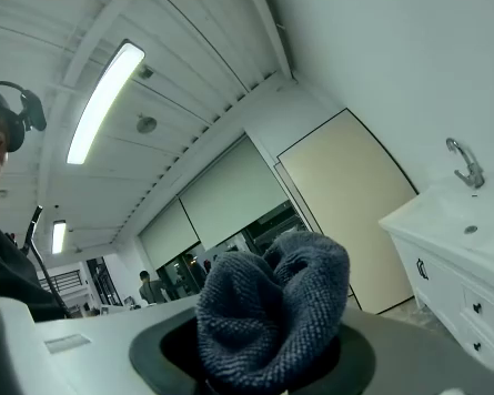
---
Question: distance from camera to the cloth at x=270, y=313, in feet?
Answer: Close to 0.2ft.

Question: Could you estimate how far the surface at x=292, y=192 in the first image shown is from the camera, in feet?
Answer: That's 6.6ft.

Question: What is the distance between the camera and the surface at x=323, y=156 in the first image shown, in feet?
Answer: Somewhere near 5.1ft.

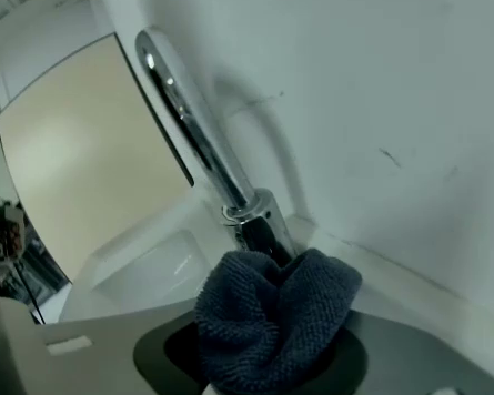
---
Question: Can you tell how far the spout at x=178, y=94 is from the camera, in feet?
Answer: About 0.3ft.

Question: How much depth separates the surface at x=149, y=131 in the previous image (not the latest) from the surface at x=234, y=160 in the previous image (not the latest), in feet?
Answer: I'd say 3.6ft.

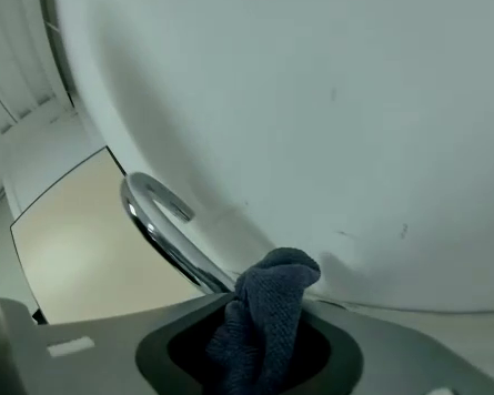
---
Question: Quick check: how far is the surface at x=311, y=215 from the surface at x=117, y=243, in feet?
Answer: Around 3.3ft.

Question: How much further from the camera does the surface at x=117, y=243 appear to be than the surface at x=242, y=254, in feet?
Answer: Just about 1.7ft.

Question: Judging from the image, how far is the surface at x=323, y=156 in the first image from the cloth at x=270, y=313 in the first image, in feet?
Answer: That's roughly 5.7ft.

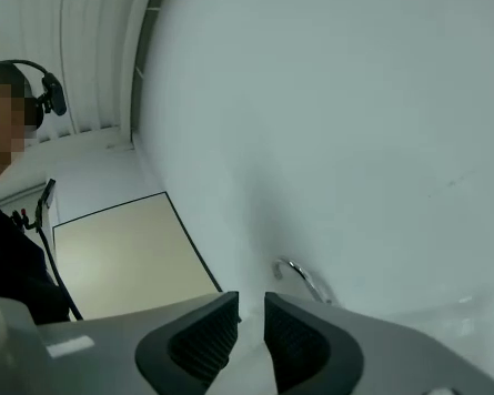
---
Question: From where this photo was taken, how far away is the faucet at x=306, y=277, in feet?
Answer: The camera is 1.2ft from the faucet at x=306, y=277.

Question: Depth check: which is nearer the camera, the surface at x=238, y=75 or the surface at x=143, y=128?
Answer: I'd say the surface at x=238, y=75.

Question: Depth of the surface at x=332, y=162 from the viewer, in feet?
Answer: Its depth is about 1.1ft.

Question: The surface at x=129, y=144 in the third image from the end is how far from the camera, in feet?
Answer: Depth: 2.4ft.

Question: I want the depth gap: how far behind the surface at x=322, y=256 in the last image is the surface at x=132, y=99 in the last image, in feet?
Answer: It's 3.6ft farther away.

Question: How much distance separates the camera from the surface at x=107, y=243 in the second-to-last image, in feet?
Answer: Maybe 2.4ft.

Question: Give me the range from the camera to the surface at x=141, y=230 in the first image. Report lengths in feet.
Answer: The camera is 12.0ft from the surface at x=141, y=230 in the first image.

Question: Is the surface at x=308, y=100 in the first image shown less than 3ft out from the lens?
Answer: No

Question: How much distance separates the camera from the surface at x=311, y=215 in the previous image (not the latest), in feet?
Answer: Looks like 0.3ft.

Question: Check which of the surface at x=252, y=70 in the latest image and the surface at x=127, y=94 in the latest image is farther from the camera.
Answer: Probably the surface at x=127, y=94 in the latest image.

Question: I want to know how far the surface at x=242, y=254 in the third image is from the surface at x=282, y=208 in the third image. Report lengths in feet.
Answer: Close to 0.5ft.

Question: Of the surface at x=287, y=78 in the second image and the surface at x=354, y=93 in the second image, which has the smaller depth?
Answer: Should be the surface at x=354, y=93 in the second image.

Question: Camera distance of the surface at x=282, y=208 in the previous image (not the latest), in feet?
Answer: 0.4ft, roughly.

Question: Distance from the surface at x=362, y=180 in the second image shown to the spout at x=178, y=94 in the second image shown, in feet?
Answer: 0.4ft or so.

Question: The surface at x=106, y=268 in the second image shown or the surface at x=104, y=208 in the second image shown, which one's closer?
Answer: I'd say the surface at x=106, y=268 in the second image shown.

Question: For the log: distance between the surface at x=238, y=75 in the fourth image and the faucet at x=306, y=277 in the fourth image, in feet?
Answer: Looks like 2.0ft.

